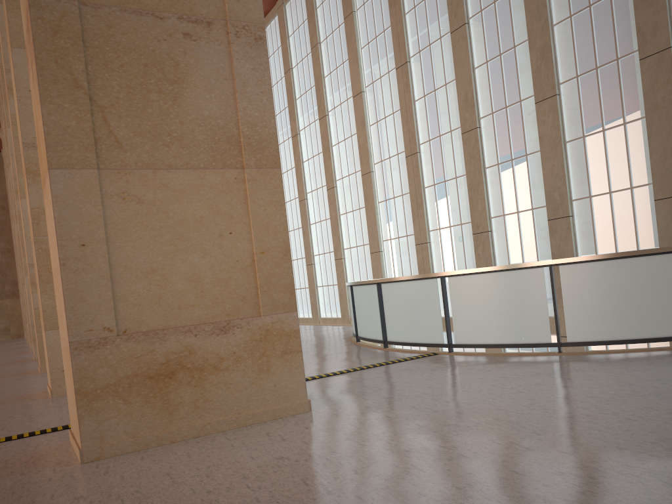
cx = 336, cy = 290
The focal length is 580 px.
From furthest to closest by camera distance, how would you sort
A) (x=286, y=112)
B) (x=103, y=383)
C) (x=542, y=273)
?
(x=286, y=112)
(x=542, y=273)
(x=103, y=383)

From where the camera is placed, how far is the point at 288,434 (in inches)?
282

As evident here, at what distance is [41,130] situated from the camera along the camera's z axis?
7.10 meters

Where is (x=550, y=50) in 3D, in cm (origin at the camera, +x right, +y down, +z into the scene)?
(614, -686, 1665)

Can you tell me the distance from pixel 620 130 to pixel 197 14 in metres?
11.9

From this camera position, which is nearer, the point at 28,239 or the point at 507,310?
the point at 507,310

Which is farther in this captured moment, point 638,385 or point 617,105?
point 617,105

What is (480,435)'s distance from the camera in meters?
6.21

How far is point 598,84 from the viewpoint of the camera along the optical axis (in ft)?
51.1

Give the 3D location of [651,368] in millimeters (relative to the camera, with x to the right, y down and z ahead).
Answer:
(4702, 1167, 8641)

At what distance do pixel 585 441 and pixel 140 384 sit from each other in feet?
16.9

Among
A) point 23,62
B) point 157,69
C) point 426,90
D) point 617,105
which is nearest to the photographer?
point 157,69

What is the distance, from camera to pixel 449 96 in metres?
20.7

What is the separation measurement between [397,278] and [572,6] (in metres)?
9.42

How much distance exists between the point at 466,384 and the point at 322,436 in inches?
121

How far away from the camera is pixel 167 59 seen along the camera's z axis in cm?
765

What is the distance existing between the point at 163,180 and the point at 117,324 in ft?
6.37

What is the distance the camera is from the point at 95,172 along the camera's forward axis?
23.4ft

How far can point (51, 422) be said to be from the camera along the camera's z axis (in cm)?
974

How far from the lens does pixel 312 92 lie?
2944 cm

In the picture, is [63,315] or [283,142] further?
[283,142]

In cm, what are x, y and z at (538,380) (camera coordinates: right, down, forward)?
(303, 136, 868)

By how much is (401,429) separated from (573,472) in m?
2.31
